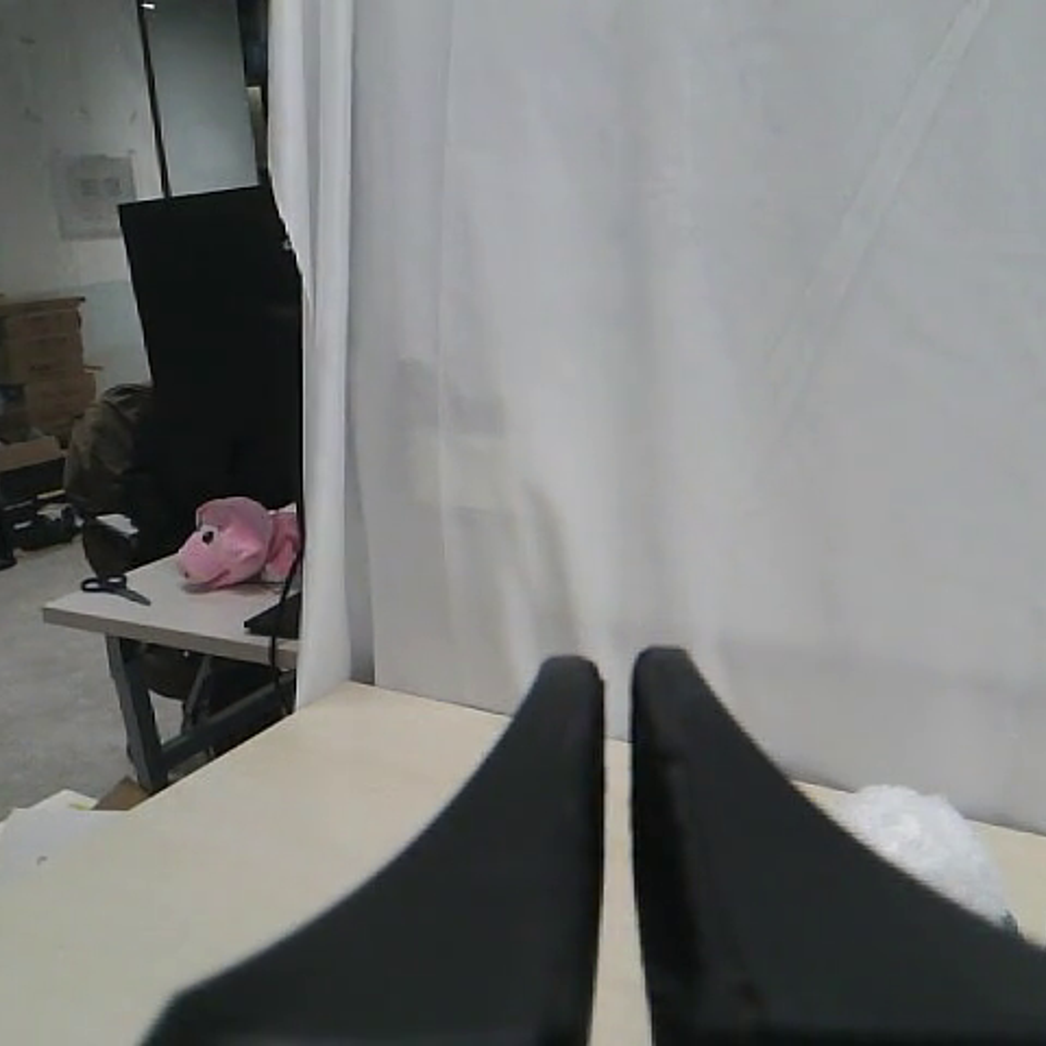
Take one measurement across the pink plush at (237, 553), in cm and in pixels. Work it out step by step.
Physical size ≈ 13.2 cm
Edges: (237, 497), (237, 585)
Apparent size = 585 - 497 = 88 px
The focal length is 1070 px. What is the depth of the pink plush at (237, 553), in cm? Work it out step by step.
Depth = focal length * physical size / apparent size = 1070 * 13.2 / 88 = 160.5 cm
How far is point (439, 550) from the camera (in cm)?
105.1
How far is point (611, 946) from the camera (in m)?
0.743
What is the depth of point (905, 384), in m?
0.800
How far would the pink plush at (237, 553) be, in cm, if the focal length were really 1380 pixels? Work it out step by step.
Depth = focal length * physical size / apparent size = 1380 * 13.2 / 88 = 207.0 cm
